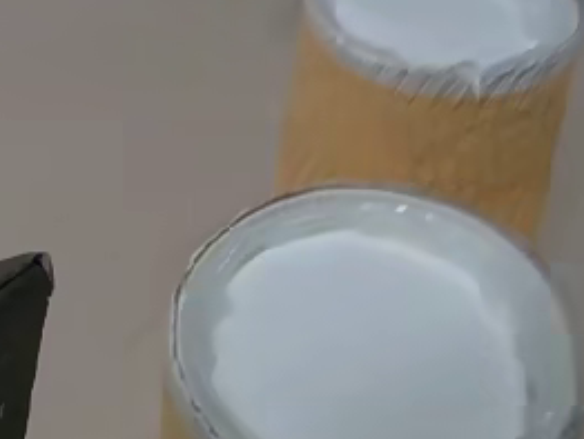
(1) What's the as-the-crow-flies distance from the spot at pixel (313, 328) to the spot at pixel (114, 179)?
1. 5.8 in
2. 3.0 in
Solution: 1
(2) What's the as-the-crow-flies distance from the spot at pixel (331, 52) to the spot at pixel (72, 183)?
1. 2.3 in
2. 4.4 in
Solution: 2
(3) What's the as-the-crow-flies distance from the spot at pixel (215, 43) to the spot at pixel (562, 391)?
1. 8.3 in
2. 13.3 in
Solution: 1
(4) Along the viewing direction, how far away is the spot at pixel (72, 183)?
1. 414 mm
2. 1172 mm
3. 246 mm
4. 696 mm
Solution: 3
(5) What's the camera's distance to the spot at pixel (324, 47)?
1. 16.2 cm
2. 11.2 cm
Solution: 1
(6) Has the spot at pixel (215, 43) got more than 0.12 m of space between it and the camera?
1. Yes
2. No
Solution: 1
